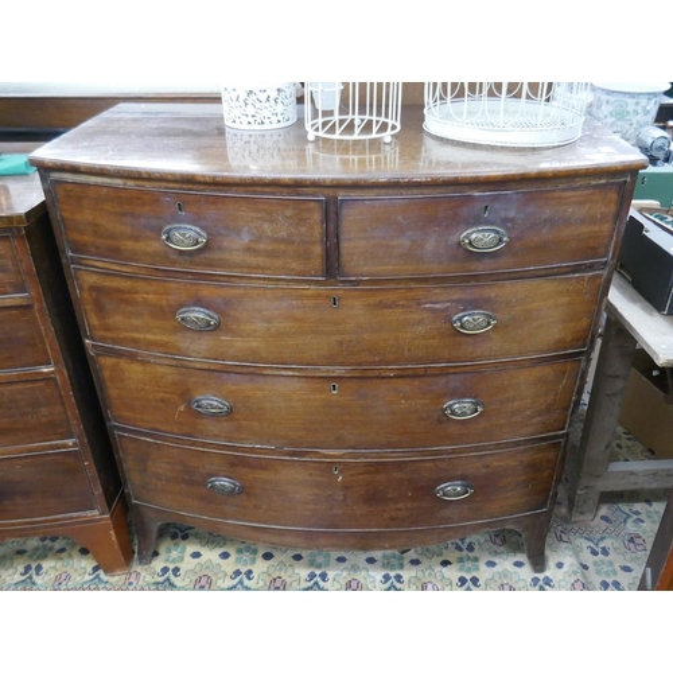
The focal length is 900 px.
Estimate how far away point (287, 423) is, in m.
1.77
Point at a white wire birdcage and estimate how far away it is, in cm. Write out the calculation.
Position in the image: (506, 112)
Endpoints: (426, 111), (584, 112)
Apparent size = √((584 - 426)² + (112 - 111)²) = 158 px
Physical size ≈ 30.2 cm
Distance from the camera = focal length · physical size / apparent size = 900 · 30.2 / 158 = 172.0 cm
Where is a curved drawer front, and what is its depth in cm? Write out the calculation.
Position in the image: (339, 322)
Endpoints: (89, 318), (590, 322)
Apparent size = √((590 - 89)² + (322 - 318)²) = 501 px
Physical size ≈ 92.1 cm
Distance from the camera = focal length · physical size / apparent size = 900 · 92.1 / 501 = 165.4 cm
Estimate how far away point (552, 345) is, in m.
1.70
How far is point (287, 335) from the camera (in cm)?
166.0
